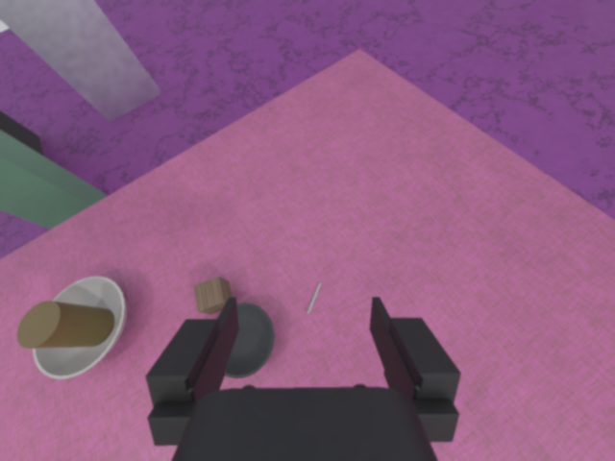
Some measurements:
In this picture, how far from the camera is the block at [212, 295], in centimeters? 29.3 centimeters
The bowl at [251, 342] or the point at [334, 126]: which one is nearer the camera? The bowl at [251, 342]
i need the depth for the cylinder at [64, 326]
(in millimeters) 267 millimeters
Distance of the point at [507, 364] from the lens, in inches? 10.0 inches
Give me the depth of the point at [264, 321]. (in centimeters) 29.4 centimeters
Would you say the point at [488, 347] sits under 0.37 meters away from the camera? Yes
